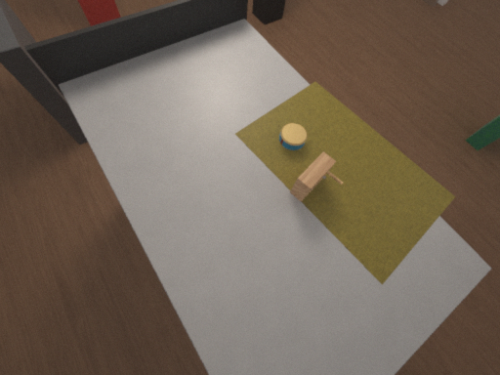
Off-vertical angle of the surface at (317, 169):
89°
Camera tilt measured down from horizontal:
65°
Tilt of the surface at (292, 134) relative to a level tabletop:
0°
